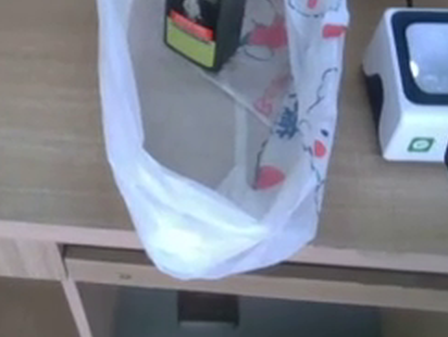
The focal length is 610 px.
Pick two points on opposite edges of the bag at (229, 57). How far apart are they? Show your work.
Actual size ≈ 17.1 cm
Opposite edges: (98, 62), (342, 53)
Size in pixels = √((342 - 98)² + (62 - 53)²) = 244 px
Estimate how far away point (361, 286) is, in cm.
52.6
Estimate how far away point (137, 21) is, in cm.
52.8
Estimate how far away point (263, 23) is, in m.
0.55
